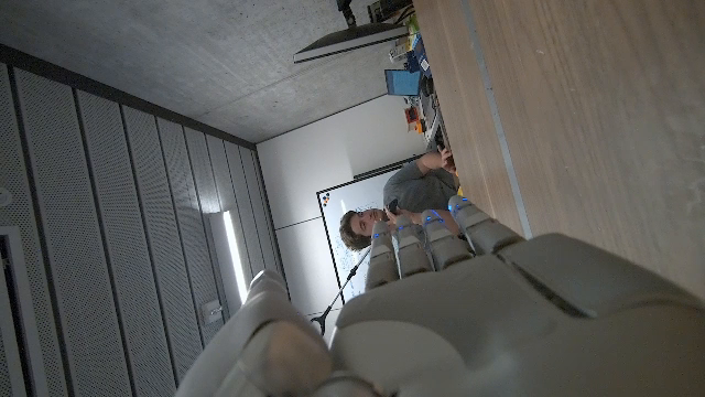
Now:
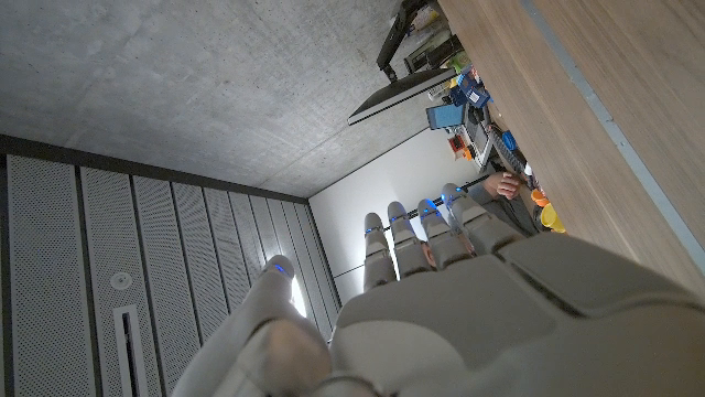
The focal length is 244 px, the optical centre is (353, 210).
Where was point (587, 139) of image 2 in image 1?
[479, 108]
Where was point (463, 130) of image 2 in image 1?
[418, 103]
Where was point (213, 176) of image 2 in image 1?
[135, 94]
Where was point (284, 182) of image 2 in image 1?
[228, 120]
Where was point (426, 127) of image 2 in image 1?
[385, 92]
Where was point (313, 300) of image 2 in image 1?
[250, 250]
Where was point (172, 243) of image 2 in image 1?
[74, 163]
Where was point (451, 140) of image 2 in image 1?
[406, 111]
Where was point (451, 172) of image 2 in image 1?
[402, 143]
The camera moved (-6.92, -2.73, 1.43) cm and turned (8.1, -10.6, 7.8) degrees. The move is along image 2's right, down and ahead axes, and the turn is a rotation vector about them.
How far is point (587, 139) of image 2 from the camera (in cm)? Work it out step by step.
Same point in image 1: (479, 108)
Lens distortion: small, but non-square pixels can throw off triangulation
Estimated depth ≈ 28.9 cm
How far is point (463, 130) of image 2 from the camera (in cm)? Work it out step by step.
Same point in image 1: (418, 103)
Lens distortion: small, but non-square pixels can throw off triangulation
Estimated depth ≈ 181.0 cm
